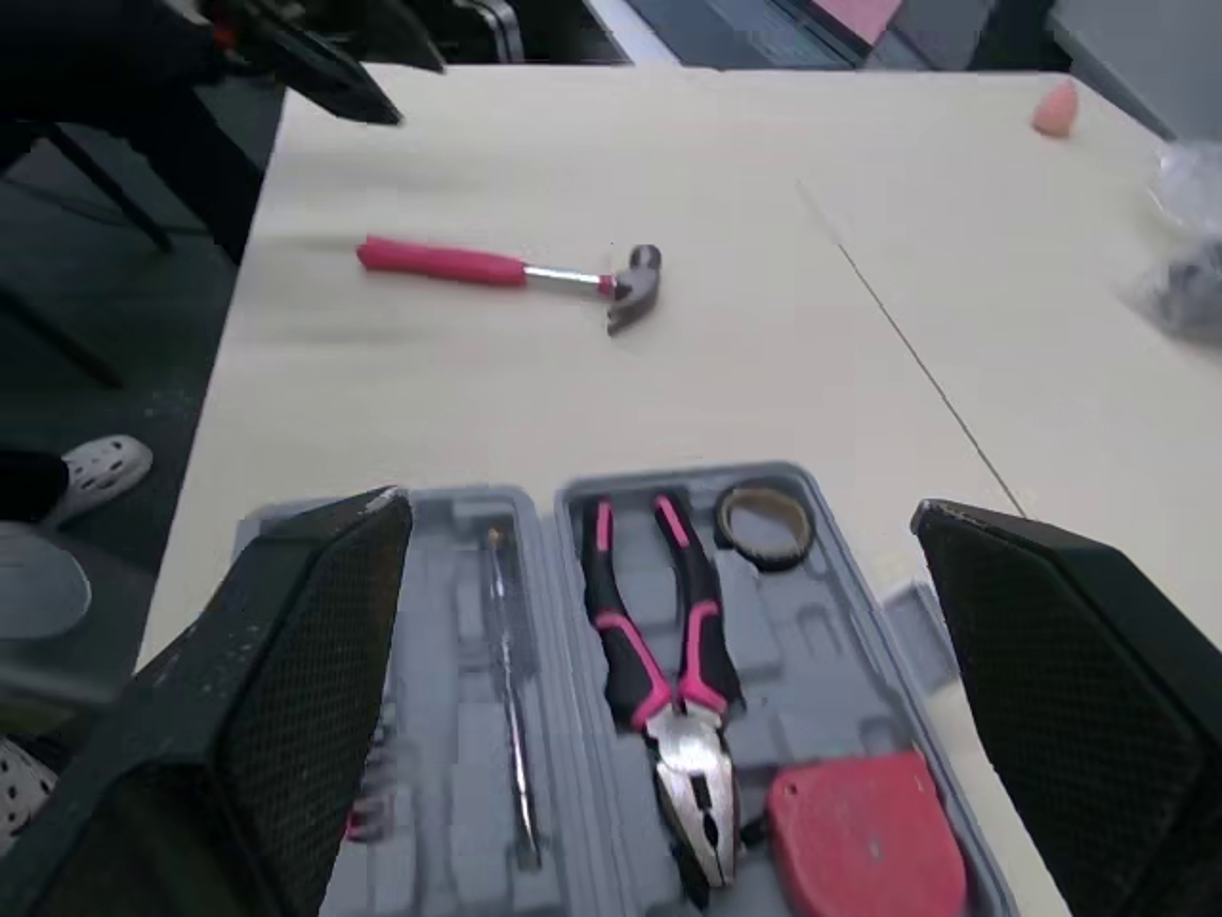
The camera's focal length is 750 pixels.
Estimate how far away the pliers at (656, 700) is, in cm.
27.1
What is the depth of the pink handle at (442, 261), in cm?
45.1
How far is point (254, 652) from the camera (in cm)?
6.0
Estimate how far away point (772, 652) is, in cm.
28.2
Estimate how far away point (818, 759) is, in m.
0.256
